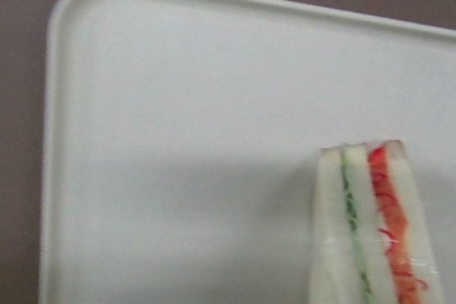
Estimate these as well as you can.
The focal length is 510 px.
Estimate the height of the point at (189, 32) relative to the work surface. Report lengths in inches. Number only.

0.0

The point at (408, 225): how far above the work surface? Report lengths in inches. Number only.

2.3

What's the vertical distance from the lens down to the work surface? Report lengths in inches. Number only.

11.2

